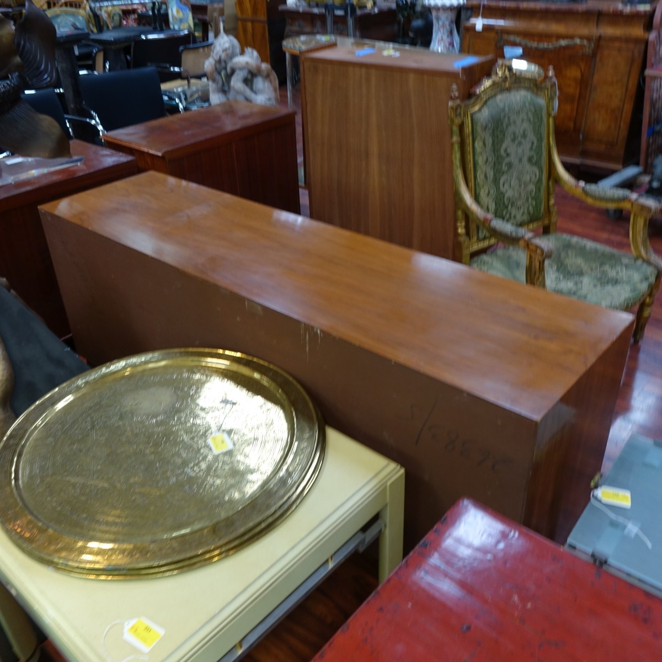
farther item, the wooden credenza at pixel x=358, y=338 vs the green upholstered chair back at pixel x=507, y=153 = green upholstered chair back
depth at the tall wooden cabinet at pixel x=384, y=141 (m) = 3.48
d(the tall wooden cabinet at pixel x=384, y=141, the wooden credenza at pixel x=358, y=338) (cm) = 150
